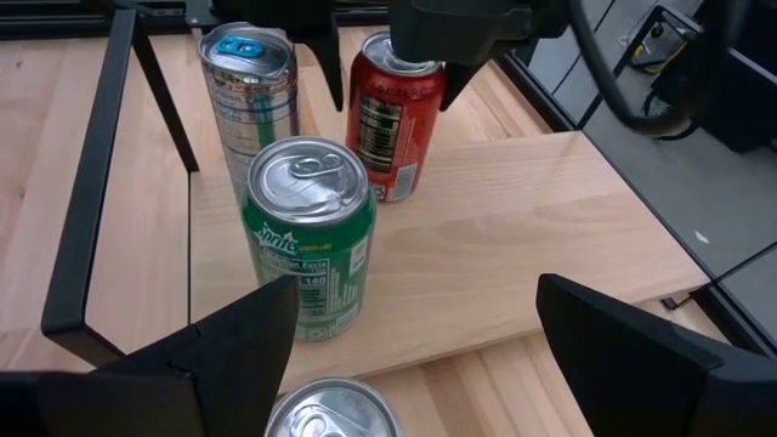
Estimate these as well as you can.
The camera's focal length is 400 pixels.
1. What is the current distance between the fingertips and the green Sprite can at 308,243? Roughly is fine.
8 centimeters
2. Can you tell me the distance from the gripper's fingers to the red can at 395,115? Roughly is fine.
17 centimeters
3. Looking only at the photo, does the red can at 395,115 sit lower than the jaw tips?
no
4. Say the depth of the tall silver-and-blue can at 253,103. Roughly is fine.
22 centimeters
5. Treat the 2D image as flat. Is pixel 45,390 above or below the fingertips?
below
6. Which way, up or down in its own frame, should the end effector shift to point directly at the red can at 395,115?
up
